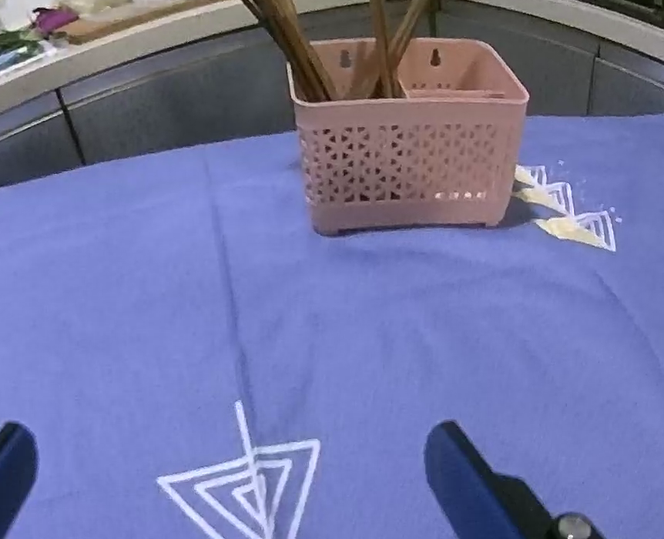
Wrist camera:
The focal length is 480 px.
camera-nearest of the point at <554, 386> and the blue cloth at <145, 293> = the point at <554, 386>
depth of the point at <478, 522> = 84 millimetres
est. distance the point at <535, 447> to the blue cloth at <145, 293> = 265 millimetres
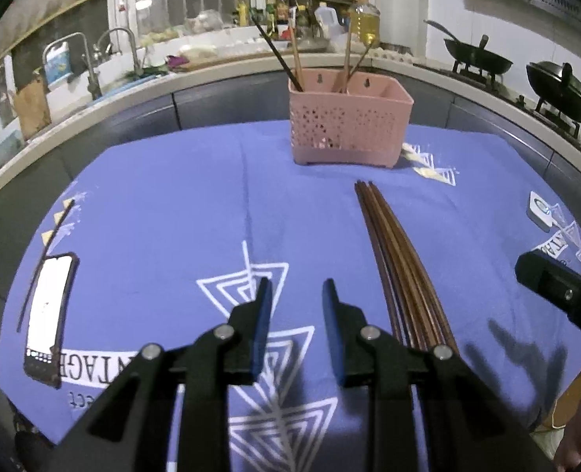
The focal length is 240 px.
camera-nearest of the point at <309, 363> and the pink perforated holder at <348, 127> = the point at <309, 363>
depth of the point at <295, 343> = 171 millimetres
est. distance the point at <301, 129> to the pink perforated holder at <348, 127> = 60 millimetres
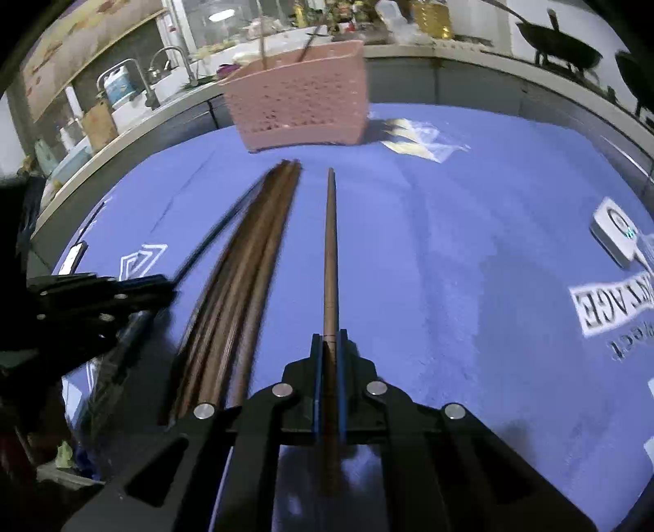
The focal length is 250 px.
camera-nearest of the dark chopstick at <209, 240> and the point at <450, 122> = the dark chopstick at <209, 240>
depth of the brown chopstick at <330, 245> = 166 millimetres
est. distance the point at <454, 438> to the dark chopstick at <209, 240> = 213 millimetres
